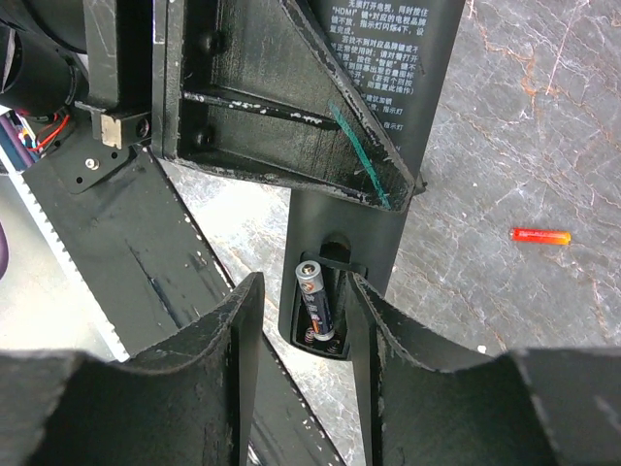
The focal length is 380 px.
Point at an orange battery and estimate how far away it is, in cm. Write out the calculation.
Position in the image: (548, 237)
Opposite edges: (511, 234), (570, 238)
Size in pixels = sqrt((570 - 511)^2 + (238 - 234)^2) = 59 px
Physical size ≈ 4.5 cm
Depth = focal length * physical size / size in pixels = 380 * 4.5 / 59 = 29.0 cm
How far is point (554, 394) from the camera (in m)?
0.032
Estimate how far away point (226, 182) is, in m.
0.334
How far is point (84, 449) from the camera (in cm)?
3.7
